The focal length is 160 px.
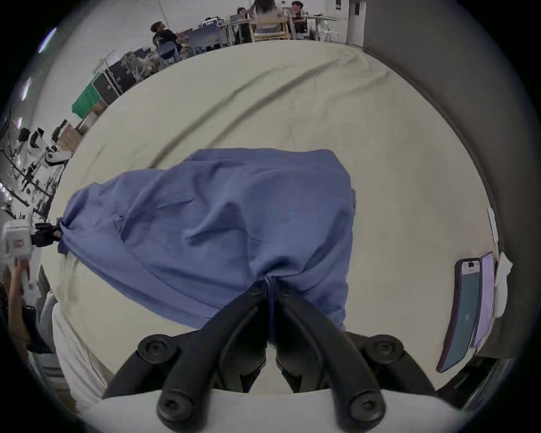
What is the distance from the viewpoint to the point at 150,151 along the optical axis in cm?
22.0

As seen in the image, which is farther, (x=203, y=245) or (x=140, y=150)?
(x=140, y=150)

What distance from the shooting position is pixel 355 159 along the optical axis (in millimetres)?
173

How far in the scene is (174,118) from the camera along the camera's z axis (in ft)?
0.829

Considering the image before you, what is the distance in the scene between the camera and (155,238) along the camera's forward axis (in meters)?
0.137

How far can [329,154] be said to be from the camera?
17.5 centimetres

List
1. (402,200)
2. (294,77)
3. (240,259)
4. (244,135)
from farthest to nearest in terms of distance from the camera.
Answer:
1. (294,77)
2. (244,135)
3. (402,200)
4. (240,259)

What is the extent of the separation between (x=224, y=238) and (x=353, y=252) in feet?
0.377

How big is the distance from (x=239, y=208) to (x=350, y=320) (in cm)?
14.1

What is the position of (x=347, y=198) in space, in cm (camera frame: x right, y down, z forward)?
(6.9, -1.6, 13.2)

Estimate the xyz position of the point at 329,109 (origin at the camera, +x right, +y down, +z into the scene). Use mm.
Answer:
(97, -177, 214)

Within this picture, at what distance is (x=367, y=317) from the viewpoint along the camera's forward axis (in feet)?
0.369

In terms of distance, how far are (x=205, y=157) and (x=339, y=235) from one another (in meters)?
0.175

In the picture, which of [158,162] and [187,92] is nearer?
[158,162]

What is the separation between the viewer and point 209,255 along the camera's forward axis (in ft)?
0.419

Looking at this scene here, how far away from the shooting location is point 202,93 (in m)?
0.284

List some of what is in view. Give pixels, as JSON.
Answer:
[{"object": "phone", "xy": [464, 317]}]

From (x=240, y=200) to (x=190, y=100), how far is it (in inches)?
13.29
